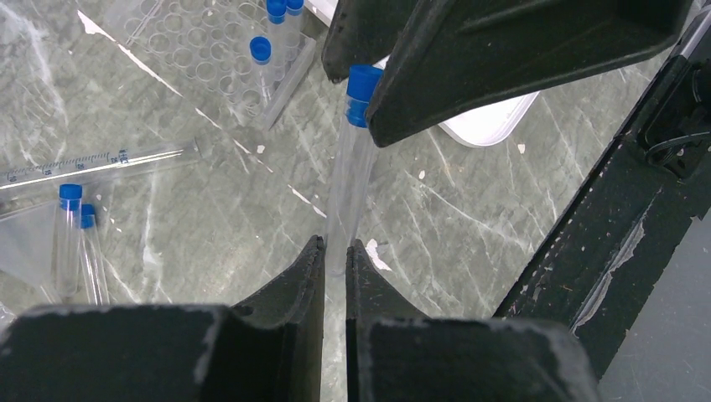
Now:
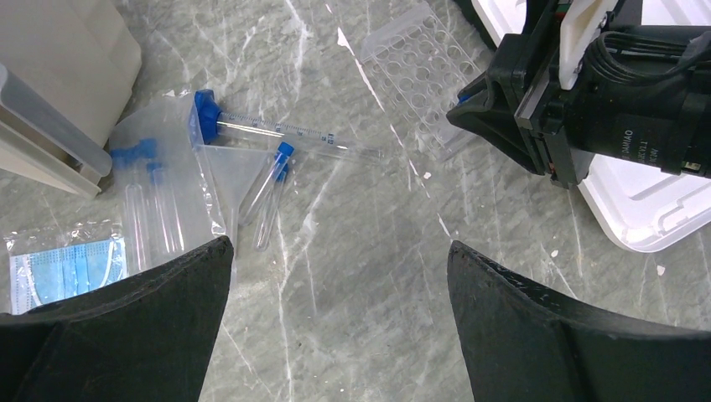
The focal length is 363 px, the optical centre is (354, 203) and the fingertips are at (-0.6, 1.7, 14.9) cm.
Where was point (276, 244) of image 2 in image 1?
[123, 296]
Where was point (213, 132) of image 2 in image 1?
out of view
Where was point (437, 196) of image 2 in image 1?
[280, 167]
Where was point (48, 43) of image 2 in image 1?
out of view
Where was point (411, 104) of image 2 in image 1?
[200, 78]
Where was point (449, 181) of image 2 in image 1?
[287, 145]
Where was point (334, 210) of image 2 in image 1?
[173, 230]
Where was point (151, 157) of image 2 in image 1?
out of view
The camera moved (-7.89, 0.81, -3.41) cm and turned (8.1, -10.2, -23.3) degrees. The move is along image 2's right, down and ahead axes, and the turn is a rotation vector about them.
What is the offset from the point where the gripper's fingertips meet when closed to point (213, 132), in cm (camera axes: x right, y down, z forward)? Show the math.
In image 1: out of view, so can't triangulate
Depth ≈ 31.5 cm
Right of the camera = (x - centre x) * depth / focal length = (213 - 354) * 31.5 / 363 = -12.2 cm
Down from the camera = (y - centre y) * depth / focal length = (132 - 203) * 31.5 / 363 = -6.2 cm
From the fingertips = (right, down, depth) - fingertips = (-12.2, -6.2, 31.5) - (-0.6, 1.7, 14.9) = (-11.6, -7.9, 16.6) cm
Between the fingers? no
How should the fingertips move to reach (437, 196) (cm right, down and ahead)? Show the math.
In image 1: (280, 167)
Lens distortion: small
Corrected for the turn = (280, 167) rotated by (-8.1, 10.2, 23.3) degrees = (354, 205)
Disparity in x = 354 - 437 = -83 px
Pixels from centre = 354 - 354 = 0 px
Depth = (focal length * move right - pixels from centre * move ahead) / disparity = (363 * (-7.89) - 0 * (-3.41)) / (-83) = (-2864.07 - 0) / (-83) = -2864.07 / (-83) = 34.5 cm
Right of the camera = (x - centre x) * depth / focal length = (437 - 354) * 34.5 / 363 = 7.9 cm
Down from the camera = (y - centre y) * depth / focal length = (196 - 203) * 34.5 / 363 = -0.7 cm
From the fingertips = (right, down, depth) - fingertips = (7.9, -0.7, 34.5) - (-0.6, 1.7, 14.9) = (8.5, -2.4, 19.6) cm
Between the fingers? no
